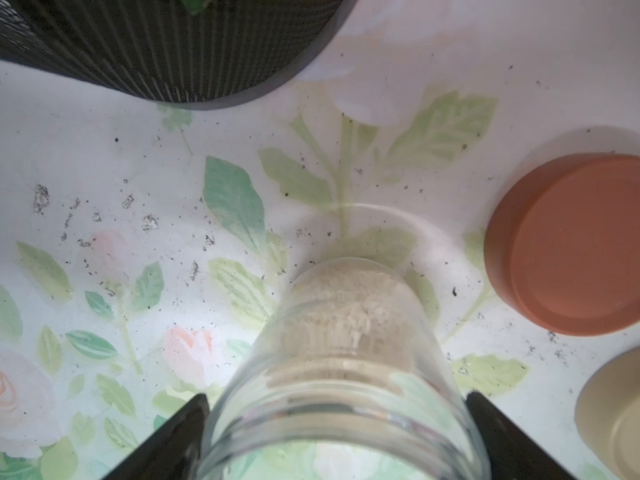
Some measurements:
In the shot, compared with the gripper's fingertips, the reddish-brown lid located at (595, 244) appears higher.
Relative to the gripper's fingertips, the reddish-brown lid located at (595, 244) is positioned 123 millimetres right, 33 millimetres up and 55 millimetres forward.
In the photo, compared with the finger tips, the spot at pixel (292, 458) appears lower.
